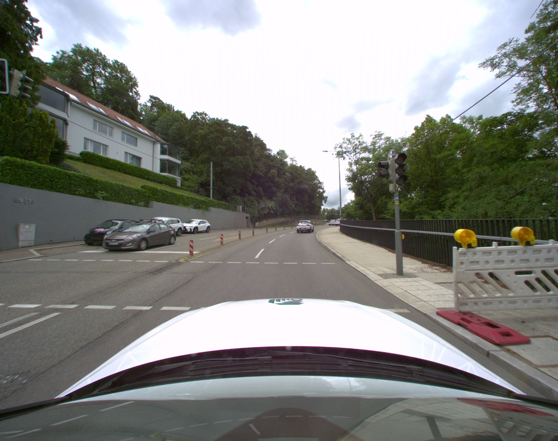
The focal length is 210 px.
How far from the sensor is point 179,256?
9.07 metres

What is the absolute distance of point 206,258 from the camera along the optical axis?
8.54 m

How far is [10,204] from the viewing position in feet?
33.4

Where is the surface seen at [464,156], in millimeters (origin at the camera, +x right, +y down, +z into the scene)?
(10612, -3603, 12219)

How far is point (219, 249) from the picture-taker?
37.6 ft

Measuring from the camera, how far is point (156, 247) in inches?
476

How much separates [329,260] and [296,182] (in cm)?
5291

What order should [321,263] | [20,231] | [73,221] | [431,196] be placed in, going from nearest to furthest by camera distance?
[321,263], [20,231], [73,221], [431,196]

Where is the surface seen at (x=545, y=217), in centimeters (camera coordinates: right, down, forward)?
(497, -3, 394)

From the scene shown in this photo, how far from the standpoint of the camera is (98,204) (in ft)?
48.3

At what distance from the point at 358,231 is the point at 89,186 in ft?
62.7

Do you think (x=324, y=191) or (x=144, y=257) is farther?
(x=324, y=191)

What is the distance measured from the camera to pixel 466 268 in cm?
316

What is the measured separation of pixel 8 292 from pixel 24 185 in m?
10.9

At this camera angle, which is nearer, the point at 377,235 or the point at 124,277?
the point at 124,277

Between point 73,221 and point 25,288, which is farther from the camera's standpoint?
point 73,221

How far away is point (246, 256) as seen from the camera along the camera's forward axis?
890cm

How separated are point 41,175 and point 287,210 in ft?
151

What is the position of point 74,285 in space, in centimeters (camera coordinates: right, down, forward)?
(-500, 157, 500)

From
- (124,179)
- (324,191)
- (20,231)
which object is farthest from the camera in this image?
(324,191)

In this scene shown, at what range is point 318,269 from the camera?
21.8 feet

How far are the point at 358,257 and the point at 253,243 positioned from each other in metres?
7.74

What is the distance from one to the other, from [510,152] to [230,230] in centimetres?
2838
